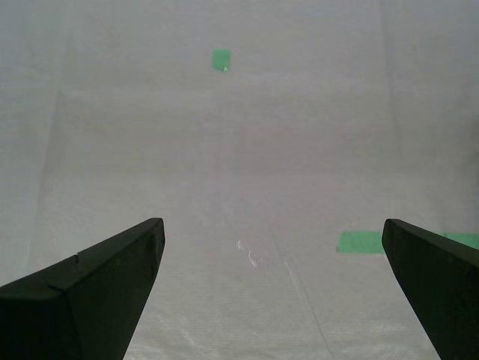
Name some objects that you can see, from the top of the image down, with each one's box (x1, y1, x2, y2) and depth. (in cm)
1. small green tape square: [212, 49, 231, 72]; 29.7 cm
2. green tape strip: [338, 232, 479, 254]; 25.4 cm

